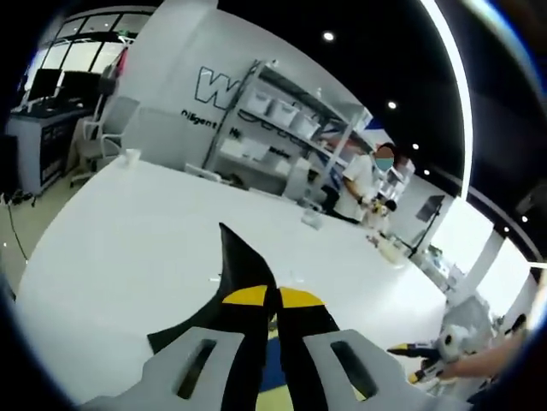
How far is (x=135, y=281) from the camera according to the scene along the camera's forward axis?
0.246 meters

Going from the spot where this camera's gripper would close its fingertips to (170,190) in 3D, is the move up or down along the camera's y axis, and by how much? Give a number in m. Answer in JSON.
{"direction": "up", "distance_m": 0.106}

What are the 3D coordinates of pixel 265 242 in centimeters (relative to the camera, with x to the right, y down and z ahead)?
(-4.1, 13.0, 62.1)

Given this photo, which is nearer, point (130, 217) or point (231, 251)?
point (231, 251)

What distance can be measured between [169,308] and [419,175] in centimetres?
645.3

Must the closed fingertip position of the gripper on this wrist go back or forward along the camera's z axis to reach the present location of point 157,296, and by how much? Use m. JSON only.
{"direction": "forward", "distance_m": 0.128}

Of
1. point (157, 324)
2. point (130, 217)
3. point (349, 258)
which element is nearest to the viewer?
point (157, 324)

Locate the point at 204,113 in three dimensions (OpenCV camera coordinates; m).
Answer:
(-0.954, -1.202, 2.035)

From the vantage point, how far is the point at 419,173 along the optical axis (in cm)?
442.3

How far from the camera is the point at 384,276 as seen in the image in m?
0.826

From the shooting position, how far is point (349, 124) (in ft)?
7.344

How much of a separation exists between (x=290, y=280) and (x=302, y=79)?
111.18 inches

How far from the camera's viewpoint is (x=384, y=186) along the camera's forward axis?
353.6 cm

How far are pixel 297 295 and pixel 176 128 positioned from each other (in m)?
1.195

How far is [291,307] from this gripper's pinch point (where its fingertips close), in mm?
42

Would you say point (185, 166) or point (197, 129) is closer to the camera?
point (185, 166)

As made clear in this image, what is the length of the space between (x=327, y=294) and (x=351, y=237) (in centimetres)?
74.6

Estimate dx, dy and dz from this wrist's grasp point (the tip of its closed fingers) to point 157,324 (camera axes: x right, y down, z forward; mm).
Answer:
(-199, 149, 81)

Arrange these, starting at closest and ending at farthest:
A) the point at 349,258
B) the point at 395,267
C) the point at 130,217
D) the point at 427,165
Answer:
the point at 130,217 → the point at 349,258 → the point at 395,267 → the point at 427,165

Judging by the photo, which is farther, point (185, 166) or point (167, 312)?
point (185, 166)

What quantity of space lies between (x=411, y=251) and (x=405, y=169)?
3.384 meters

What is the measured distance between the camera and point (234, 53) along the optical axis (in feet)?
5.716

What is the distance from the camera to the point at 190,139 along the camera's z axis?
2112 millimetres

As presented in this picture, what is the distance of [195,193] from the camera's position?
67.8 centimetres

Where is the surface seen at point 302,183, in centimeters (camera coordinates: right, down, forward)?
(32.3, -26.9, 225.7)

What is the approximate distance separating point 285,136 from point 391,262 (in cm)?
229.3

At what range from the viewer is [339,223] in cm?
135.1
